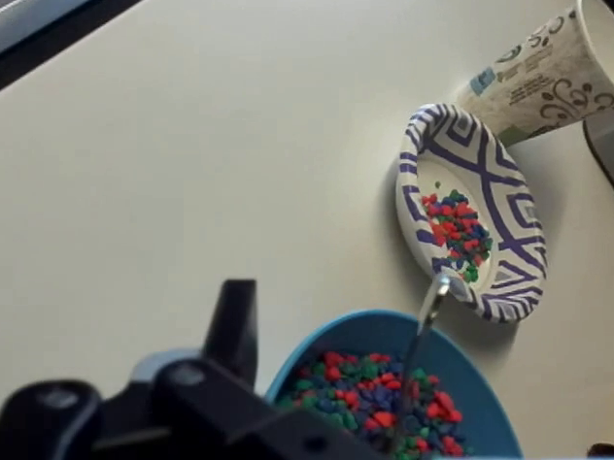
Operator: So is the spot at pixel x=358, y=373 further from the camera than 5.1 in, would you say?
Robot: yes
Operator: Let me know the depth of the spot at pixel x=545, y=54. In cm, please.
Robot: The depth is 50 cm.
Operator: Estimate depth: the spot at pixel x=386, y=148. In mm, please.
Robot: About 470 mm.
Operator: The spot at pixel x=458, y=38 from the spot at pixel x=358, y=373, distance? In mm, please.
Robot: I get 379 mm.
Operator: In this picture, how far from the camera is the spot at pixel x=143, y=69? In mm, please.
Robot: It's about 349 mm away.
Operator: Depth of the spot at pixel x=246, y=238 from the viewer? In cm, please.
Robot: 36 cm or so.
